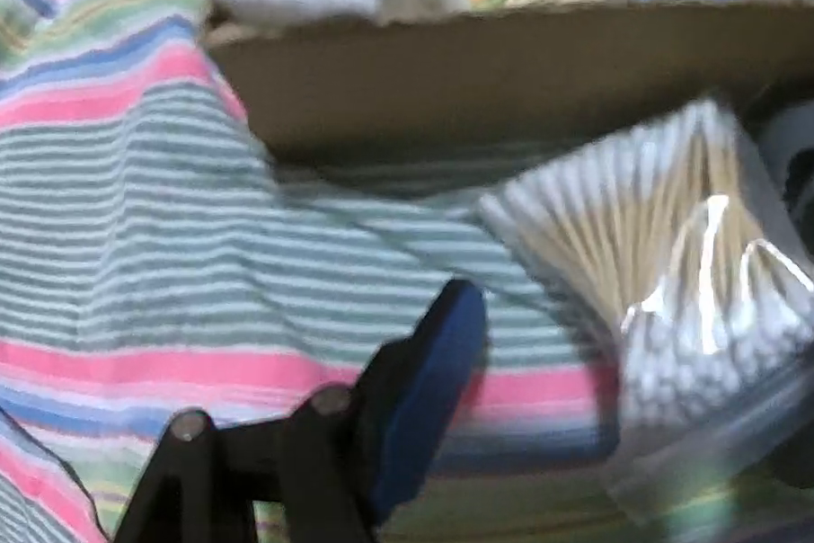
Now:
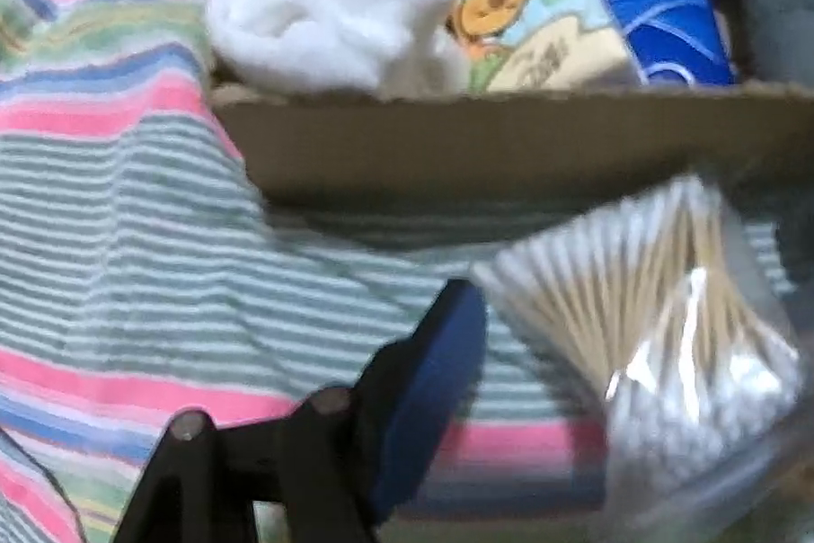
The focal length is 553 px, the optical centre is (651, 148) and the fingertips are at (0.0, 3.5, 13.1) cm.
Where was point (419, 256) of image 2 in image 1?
[429, 201]
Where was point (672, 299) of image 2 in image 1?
[686, 229]
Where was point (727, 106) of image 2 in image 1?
[735, 16]
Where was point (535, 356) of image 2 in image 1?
[549, 296]
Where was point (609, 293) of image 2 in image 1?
[622, 224]
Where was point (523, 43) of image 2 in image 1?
out of view
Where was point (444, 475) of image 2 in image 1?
[458, 428]
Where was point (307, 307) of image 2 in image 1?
[317, 260]
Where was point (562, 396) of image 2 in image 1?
[577, 339]
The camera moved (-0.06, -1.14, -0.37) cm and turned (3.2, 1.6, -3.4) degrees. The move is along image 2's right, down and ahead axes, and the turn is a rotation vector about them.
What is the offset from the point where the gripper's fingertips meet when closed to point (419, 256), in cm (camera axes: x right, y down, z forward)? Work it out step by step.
In image 1: (429, 201)
Lens distortion: too large to triangulate
Depth by eye ≈ 13.8 cm
Right of the camera ≈ -6.3 cm
Down from the camera ≈ 2.9 cm
From the fingertips = (right, down, depth) - fingertips = (-6.3, 2.9, 13.8) - (0.0, 3.5, 13.1) = (-6.3, -0.6, 0.7) cm
Between the fingers? no
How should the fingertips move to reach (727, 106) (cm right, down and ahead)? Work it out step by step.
In image 1: (735, 16)
Lens distortion: small
With the camera's turn undone = (735, 16) rotated by (-3.2, -1.6, 3.4) degrees = (725, 53)
Shift in y = 53 - 106 = -53 px
Pixels from centre = 53 - 148 = -95 px
Depth = (focal length * move down - pixels from centre * move ahead) / shift = (553 * (-1.14) - (-95) * (-0.37)) / (-53) = (-630.42 - 35.15) / (-53) = -665.57 / (-53) = 12.6 cm
Right of the camera = (x - centre x) * depth / focal length = (727 - 651) * 12.6 / 553 = 1.7 cm
Down from the camera = (y - centre y) * depth / focal length = (106 - 148) * 12.6 / 553 = -1.0 cm
From the fingertips = (right, down, depth) - fingertips = (1.7, -1.0, 12.6) - (0.0, 3.5, 13.1) = (1.7, -4.5, -0.5) cm
Between the fingers? no
